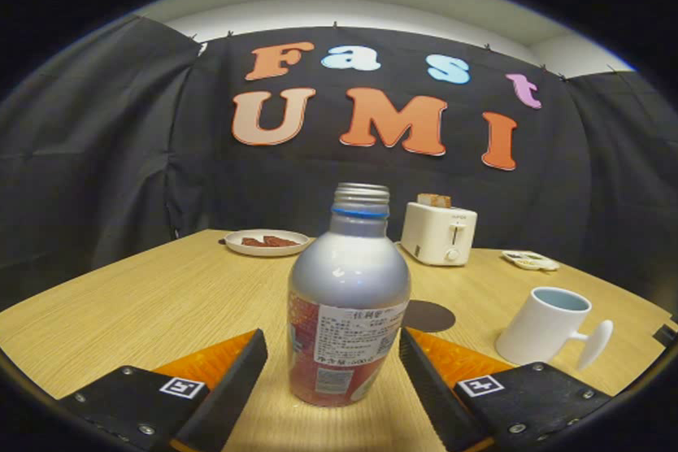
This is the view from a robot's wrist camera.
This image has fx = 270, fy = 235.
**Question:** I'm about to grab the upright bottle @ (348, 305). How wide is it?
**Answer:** About 6.7 cm

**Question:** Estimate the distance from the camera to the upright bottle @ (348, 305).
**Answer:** About 13.1 cm

